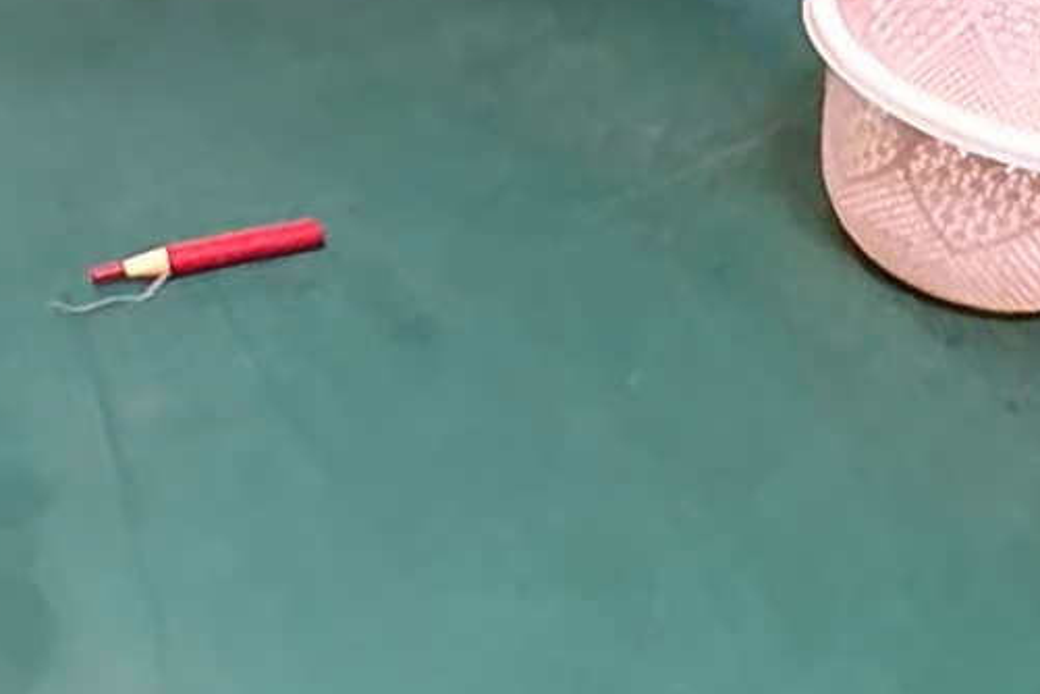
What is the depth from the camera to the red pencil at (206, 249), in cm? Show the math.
Edges: (88, 277), (324, 231)
Physical size parallel to the image plane ≈ 7.7 cm
Size in pixels = √((324 − 88)² + (277 − 231)²) = 240 px
Focal length ≈ 1380 px
Depth = focal length × physical size / size in pixels = 1380 × 7.7 / 240 = 44.3 cm
